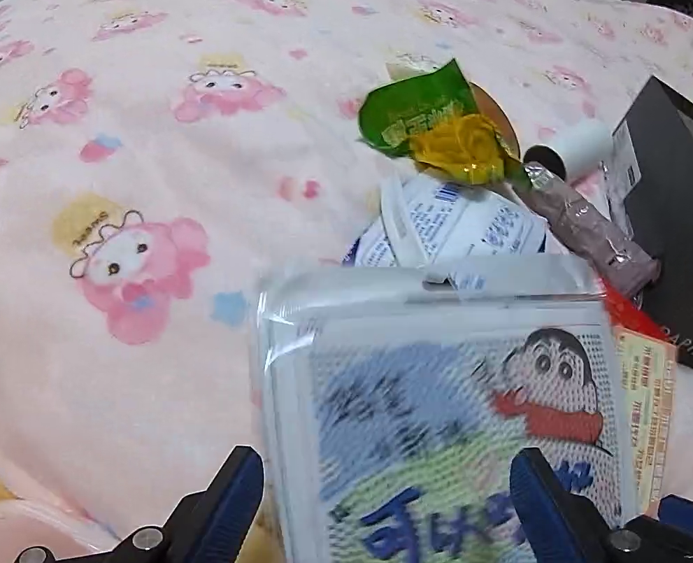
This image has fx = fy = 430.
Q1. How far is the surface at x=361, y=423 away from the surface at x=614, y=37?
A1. 1.020 meters

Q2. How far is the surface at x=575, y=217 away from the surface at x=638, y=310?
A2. 0.079 meters

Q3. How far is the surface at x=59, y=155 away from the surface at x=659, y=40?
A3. 1.213 meters

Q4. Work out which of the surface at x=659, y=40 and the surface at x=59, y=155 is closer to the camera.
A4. the surface at x=59, y=155

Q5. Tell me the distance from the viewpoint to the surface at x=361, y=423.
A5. 0.147 meters

